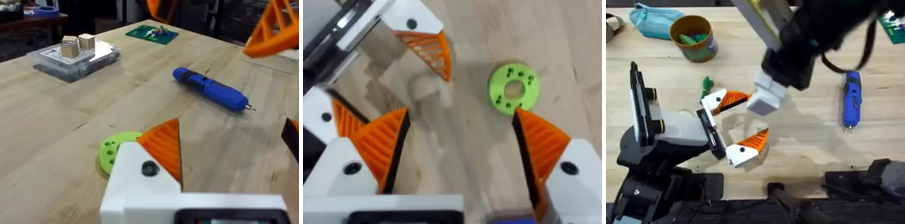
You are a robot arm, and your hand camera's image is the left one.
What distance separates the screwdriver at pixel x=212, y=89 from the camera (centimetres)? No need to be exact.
51 cm.
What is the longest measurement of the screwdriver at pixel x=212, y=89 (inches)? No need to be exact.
8 in.
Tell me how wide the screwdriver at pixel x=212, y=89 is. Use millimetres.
44 mm.
